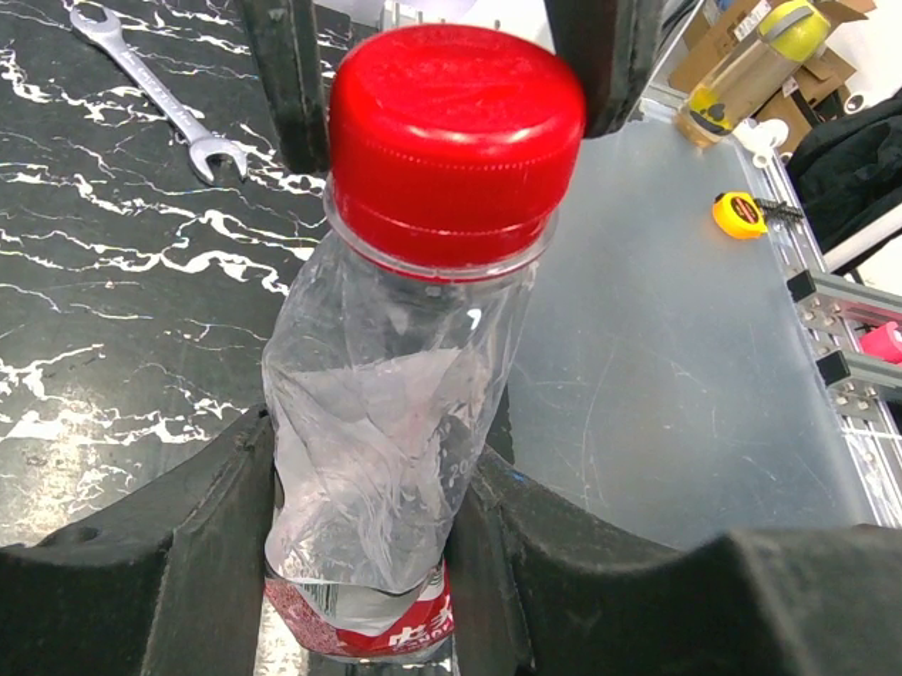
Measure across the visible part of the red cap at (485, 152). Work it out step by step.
Real size ≈ 2.9 cm
Opposite edges: (330, 130), (574, 165)
Size in the image = √((574 − 330)² + (165 − 130)²) = 246 px
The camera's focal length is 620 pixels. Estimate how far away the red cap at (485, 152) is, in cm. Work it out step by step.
Depth = focal length × real size / size in the image = 620 × 2.9 / 246 = 7.3 cm
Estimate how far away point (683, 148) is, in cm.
78.7
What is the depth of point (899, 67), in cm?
228.3
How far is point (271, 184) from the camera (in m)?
0.530
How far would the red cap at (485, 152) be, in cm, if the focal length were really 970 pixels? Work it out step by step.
Depth = focal length × real size / size in the image = 970 × 2.9 / 246 = 11.4 cm
